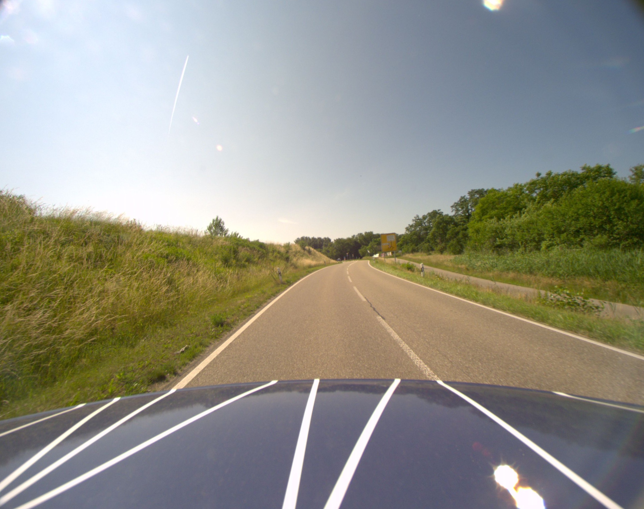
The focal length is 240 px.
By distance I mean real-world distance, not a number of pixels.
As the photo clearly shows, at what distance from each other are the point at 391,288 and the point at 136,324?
356 inches

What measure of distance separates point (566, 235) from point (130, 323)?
26.1m

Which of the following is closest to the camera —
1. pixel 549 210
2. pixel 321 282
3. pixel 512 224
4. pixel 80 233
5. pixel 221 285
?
pixel 80 233

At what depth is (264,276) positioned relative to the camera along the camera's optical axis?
16.5 metres

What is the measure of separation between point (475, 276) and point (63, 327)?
2842cm

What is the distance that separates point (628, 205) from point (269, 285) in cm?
2365

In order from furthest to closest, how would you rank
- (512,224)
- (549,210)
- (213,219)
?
(213,219) → (512,224) → (549,210)

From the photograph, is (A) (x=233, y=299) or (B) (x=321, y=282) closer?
(A) (x=233, y=299)

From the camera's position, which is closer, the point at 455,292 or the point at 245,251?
the point at 455,292

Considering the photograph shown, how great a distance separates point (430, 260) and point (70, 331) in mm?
42623

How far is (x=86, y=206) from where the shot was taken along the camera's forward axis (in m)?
12.0

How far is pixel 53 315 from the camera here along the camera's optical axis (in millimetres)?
4830

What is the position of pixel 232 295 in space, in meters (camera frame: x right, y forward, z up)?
(-4.05, 10.55, -1.84)

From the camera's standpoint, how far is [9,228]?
6937mm

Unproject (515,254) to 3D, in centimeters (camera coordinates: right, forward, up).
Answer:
(1934, 2447, 0)

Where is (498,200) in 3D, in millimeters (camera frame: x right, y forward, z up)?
(29219, 40642, 8978)

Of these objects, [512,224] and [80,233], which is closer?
[80,233]

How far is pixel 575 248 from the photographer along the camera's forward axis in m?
17.4

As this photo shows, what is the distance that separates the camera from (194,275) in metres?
10.1

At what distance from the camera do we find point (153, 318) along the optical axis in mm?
6312

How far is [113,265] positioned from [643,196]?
30.8m

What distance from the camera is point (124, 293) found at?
6333mm

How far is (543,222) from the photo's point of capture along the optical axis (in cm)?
2030
